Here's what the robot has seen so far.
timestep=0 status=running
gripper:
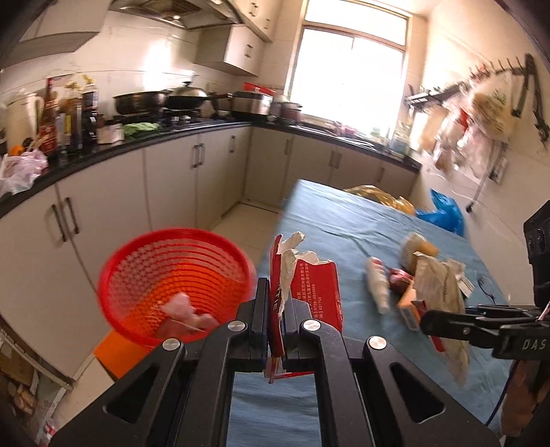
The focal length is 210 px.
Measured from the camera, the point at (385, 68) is 147.0 centimetres away.
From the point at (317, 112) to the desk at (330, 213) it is 190.3 centimetres.
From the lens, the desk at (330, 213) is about 48.0 centimetres away.
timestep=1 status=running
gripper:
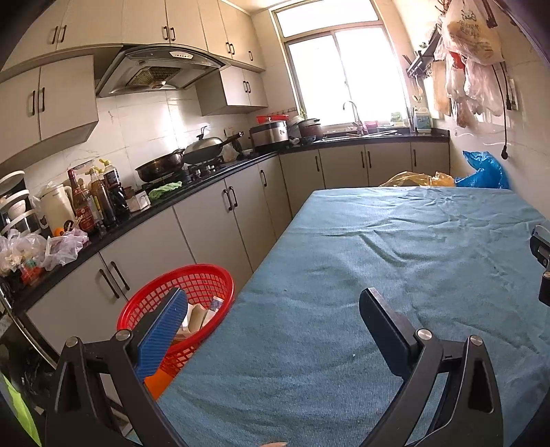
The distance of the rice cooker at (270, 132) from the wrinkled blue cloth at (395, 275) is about 165.9 centimetres.
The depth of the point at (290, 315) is 22.5 centimetres.
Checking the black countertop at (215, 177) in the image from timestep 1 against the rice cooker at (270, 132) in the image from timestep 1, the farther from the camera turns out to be the rice cooker.
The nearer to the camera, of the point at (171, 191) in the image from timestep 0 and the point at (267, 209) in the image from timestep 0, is the point at (171, 191) in the image from timestep 0.
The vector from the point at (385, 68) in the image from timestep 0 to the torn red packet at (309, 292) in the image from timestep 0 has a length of 242.5 centimetres.
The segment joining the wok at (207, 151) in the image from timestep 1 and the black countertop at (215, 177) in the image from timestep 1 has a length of 34.6 centimetres.
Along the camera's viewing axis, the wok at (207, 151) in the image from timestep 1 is 129.1 centimetres out.
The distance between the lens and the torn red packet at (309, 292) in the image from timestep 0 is 13.2 centimetres.
